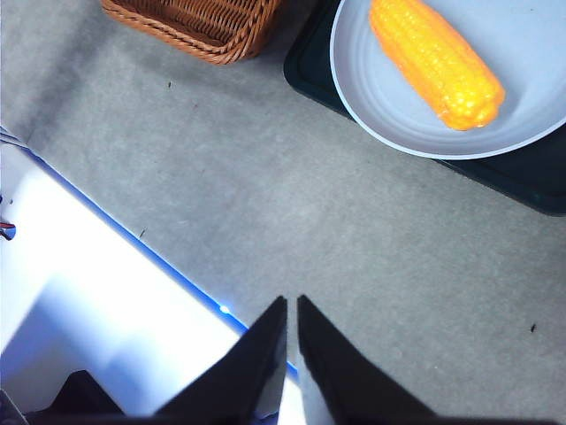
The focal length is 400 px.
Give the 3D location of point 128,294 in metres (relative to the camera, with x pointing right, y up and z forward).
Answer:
(-0.158, -0.081, 0.392)

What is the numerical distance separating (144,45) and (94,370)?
34.2cm

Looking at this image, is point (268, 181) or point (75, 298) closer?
point (268, 181)

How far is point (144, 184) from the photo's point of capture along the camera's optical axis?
1.343 feet

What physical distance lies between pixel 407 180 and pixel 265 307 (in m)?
0.158

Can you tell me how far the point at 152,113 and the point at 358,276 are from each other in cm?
27.2

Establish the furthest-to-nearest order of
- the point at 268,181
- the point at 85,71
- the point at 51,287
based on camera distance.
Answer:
the point at 85,71 → the point at 51,287 → the point at 268,181

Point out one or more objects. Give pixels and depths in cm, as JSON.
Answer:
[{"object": "corn", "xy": [435, 59], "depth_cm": 27.1}, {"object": "brown wicker basket", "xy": [199, 21], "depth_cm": 39.5}, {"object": "flat black tray", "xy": [522, 181], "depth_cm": 28.0}, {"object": "light-blue plate", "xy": [371, 98], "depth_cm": 32.5}]

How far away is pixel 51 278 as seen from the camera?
1.418 ft

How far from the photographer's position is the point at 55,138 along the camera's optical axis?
18.48 inches

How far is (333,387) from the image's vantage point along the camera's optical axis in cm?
7.2

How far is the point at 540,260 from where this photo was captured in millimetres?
272

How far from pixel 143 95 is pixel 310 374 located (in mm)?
409

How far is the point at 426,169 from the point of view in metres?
0.310

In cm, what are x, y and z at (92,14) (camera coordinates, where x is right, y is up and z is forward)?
(-23.6, 23.5, 47.9)

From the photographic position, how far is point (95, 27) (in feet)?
1.555

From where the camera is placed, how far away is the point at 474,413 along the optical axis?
10.74 inches

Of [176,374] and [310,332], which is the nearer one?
[310,332]
